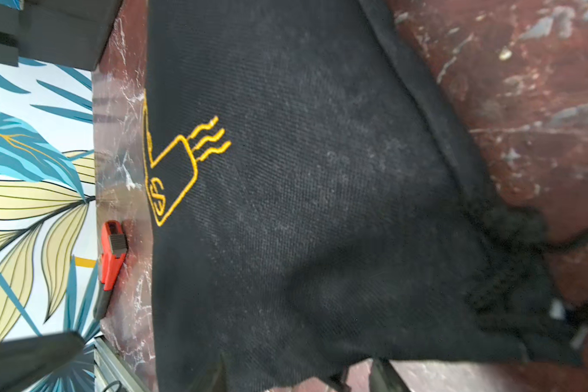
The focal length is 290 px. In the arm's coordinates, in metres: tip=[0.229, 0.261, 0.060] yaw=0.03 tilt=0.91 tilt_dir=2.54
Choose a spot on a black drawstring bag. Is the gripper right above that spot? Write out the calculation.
Black drawstring bag: pixel (343, 244)
Spot straight below the gripper: (337, 347)
Error right in the image: about 0.010 m
Error up in the image: about 0.038 m
Image right, in the arm's axes = (cos(yaw), sin(yaw)) = (cos(0.03), sin(0.03)) = (1.000, 0.030)
Image up, in the arm's axes = (-sin(yaw), cos(yaw)) = (-0.030, 1.000)
Move = error right * image right + error up * image up = 0.010 * (1.000, 0.030) + 0.038 * (-0.030, 1.000) = (0.009, 0.038) m
Target = tip + move = (0.229, 0.261) + (0.009, 0.038) = (0.238, 0.299) m
Distance to move = sqrt(0.009^2 + 0.038^2) = 0.039 m
Lined up (within 0.02 m)? 0.039 >= 0.02, so no
